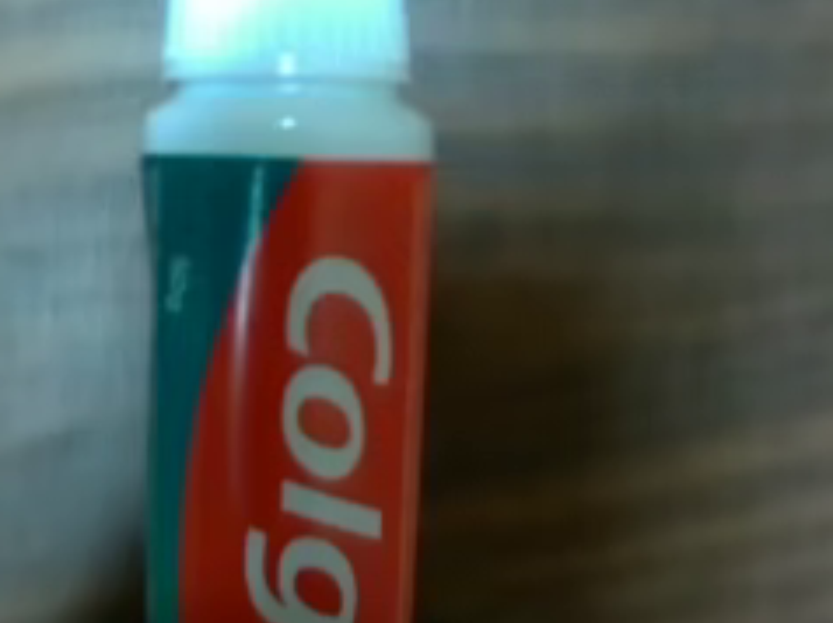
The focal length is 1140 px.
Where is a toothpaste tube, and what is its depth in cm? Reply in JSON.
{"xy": [288, 145], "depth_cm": 7.5}
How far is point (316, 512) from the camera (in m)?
0.076
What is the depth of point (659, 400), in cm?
9.6
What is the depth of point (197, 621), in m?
0.077
